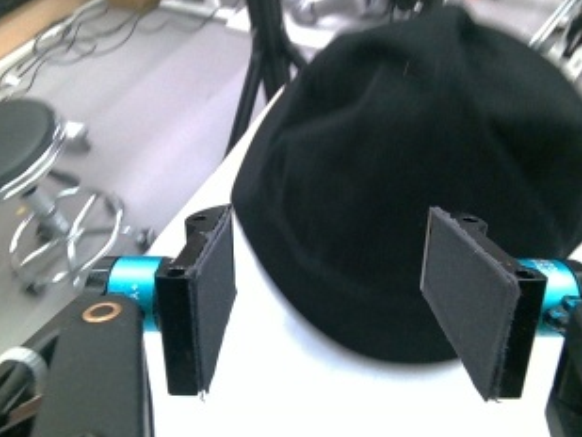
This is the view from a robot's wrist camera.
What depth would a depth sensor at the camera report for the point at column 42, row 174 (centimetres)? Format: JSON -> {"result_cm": 83.8}
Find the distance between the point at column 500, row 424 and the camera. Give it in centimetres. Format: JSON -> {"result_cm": 31.6}
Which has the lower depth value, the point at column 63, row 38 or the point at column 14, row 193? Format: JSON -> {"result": "point at column 14, row 193"}
